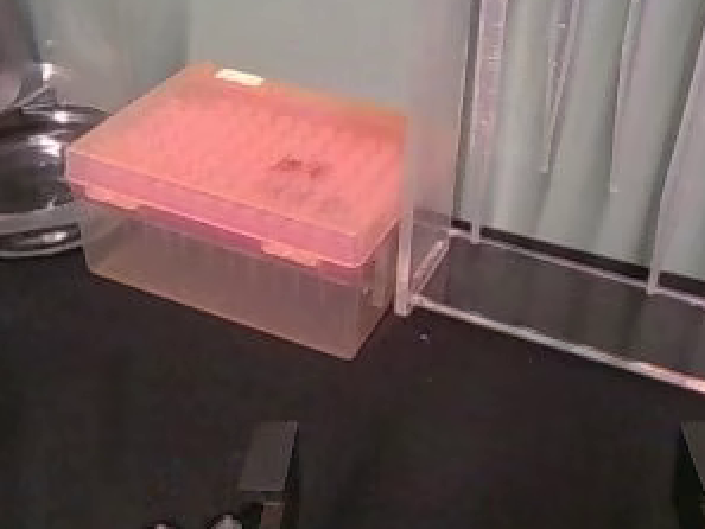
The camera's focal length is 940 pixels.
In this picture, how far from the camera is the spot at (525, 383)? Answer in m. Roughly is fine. The spot at (525, 383) appears at a camera distance of 0.32 metres.
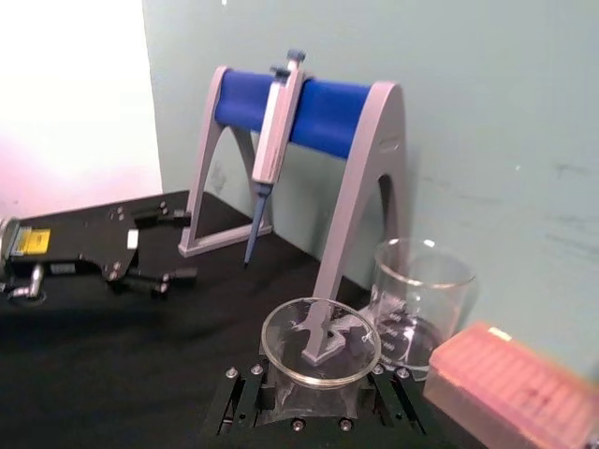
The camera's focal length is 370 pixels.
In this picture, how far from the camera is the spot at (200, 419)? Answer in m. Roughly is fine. The spot at (200, 419) appears at a camera distance of 0.31 metres.
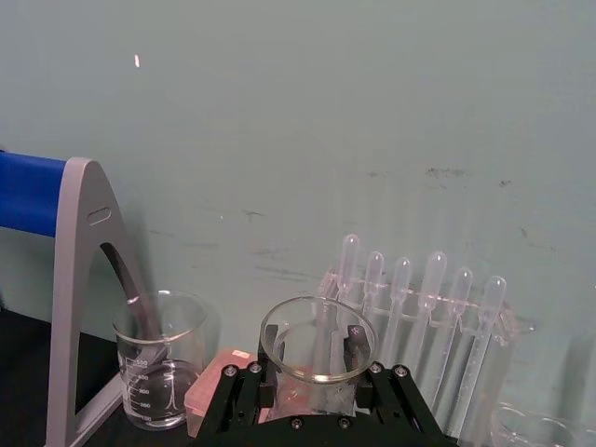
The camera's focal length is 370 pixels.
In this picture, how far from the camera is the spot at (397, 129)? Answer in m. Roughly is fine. The spot at (397, 129) appears at a camera distance of 0.31 metres.
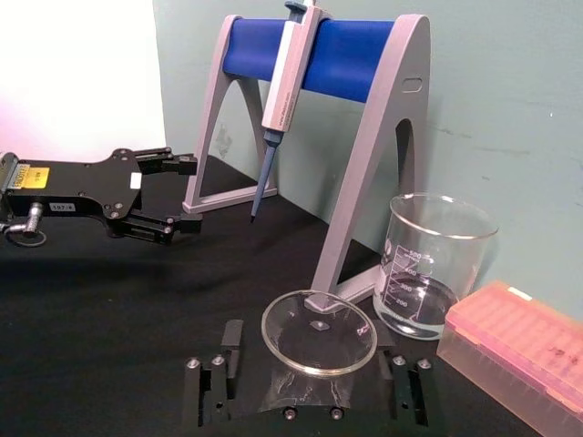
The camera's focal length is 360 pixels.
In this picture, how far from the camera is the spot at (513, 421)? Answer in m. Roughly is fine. The spot at (513, 421) appears at a camera distance of 0.27 metres.
